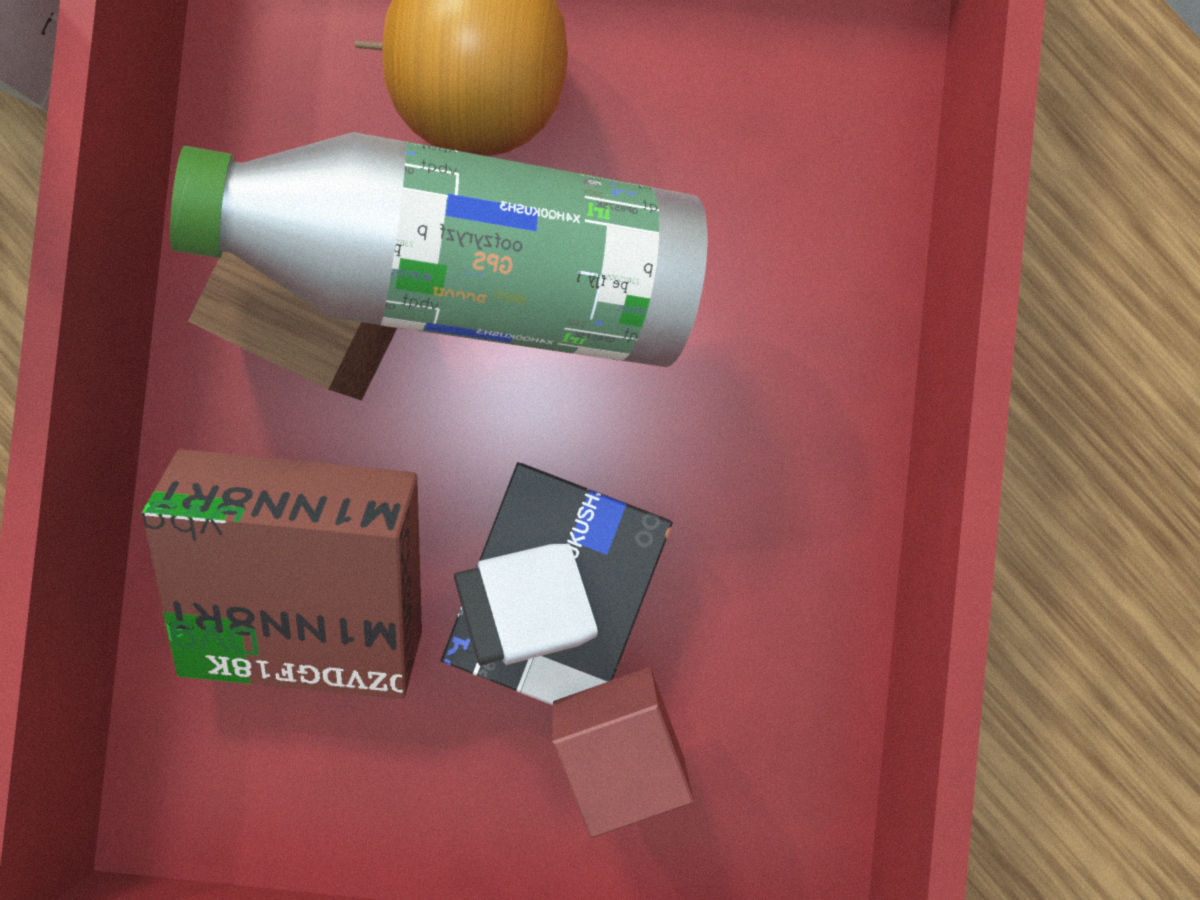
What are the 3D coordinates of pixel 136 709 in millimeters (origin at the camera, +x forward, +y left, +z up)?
(437, 167, -94)

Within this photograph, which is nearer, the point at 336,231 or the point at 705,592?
the point at 336,231

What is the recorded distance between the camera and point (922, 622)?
1.304ft

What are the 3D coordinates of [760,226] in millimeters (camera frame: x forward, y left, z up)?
(440, -58, 81)

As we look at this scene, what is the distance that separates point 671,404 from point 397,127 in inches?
5.60

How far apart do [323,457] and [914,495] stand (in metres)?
0.212

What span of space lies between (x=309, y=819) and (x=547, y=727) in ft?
0.301

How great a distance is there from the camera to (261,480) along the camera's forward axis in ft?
1.256

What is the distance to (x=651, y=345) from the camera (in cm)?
36.5

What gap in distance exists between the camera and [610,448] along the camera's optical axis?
43.8 centimetres

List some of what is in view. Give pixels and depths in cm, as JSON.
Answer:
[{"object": "box", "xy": [288, 572], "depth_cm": 37.8}, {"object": "bottle", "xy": [456, 243], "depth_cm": 33.9}]

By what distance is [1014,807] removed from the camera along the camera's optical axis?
0.436 meters

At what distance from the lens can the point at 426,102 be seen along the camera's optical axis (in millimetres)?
388

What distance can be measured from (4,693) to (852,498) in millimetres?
286

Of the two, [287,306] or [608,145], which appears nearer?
[287,306]

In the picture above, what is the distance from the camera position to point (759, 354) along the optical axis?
43.8 cm

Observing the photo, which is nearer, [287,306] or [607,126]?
[287,306]

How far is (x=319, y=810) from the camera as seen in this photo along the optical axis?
435 millimetres
